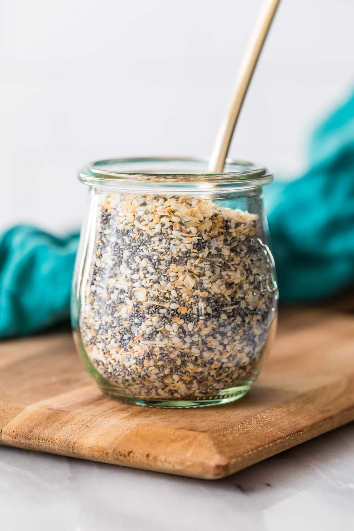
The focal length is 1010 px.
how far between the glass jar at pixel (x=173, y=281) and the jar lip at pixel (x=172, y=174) 36mm
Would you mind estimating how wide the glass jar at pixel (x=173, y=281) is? 69mm
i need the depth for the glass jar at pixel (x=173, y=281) 338mm
